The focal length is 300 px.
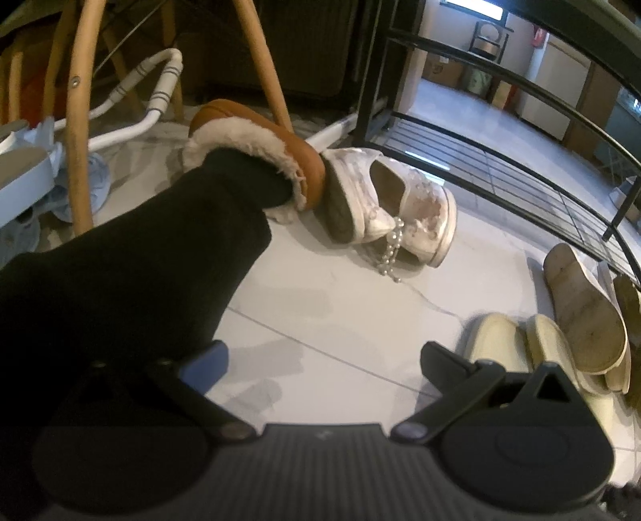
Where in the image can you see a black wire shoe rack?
[501, 168]

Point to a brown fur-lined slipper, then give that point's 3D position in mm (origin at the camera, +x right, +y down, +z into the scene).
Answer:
[260, 148], at (-72, -143, 319)

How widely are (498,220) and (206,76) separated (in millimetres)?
787

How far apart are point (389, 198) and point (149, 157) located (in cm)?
44.1

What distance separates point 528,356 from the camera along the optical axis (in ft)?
0.887

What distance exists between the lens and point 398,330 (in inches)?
11.26

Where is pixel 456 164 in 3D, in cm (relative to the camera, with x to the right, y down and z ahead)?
(31.9, -25.4, 62.2)

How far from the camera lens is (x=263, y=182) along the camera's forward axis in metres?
0.332

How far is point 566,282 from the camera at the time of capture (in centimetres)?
32.5

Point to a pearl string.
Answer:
(392,246)

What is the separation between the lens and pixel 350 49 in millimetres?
480

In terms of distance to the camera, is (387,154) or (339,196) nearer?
(339,196)

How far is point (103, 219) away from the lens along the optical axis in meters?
0.335

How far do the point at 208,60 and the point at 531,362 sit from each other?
0.910 metres

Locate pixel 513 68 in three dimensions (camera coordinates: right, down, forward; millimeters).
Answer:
(1864, -1984, 1918)

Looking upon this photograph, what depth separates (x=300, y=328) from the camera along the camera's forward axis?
27.1 cm

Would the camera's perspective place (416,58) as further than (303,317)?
Yes

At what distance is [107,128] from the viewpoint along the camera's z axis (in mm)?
547

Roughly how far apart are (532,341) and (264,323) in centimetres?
29.2

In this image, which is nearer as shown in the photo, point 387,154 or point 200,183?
point 200,183
